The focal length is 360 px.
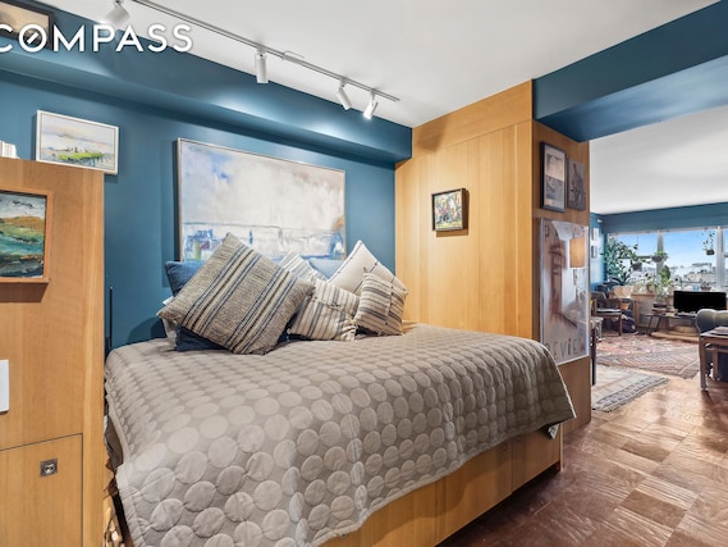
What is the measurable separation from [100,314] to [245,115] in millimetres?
1912

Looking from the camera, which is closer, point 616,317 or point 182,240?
point 182,240

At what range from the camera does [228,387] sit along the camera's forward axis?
123 cm

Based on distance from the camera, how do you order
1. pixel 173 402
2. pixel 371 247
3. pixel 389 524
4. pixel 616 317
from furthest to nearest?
pixel 616 317 > pixel 371 247 > pixel 389 524 > pixel 173 402

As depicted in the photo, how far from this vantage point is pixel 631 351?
5.83m

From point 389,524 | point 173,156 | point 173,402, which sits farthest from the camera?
point 173,156

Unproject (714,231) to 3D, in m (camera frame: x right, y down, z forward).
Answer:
(7.39, -0.89, 7.48)

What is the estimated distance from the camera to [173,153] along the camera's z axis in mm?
2403

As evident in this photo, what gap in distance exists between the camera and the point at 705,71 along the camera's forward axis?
1924mm

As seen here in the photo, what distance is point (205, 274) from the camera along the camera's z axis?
6.37ft

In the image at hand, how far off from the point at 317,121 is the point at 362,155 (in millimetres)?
659

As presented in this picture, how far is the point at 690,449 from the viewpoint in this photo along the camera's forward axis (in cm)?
254

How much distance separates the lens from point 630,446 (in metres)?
2.60

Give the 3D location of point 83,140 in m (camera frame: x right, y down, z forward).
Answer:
(-1.58, -0.75, 2.10)

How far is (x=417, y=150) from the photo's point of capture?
343 centimetres

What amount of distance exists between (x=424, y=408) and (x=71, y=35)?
2.52 meters

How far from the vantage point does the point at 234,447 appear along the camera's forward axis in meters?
0.99

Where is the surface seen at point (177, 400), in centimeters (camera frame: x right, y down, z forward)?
(-58, 39, 114)

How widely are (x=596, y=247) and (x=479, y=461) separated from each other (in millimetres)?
8799

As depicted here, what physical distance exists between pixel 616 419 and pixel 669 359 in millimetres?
3157

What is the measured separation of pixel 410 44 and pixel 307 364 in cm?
192

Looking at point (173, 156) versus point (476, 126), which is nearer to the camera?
point (173, 156)
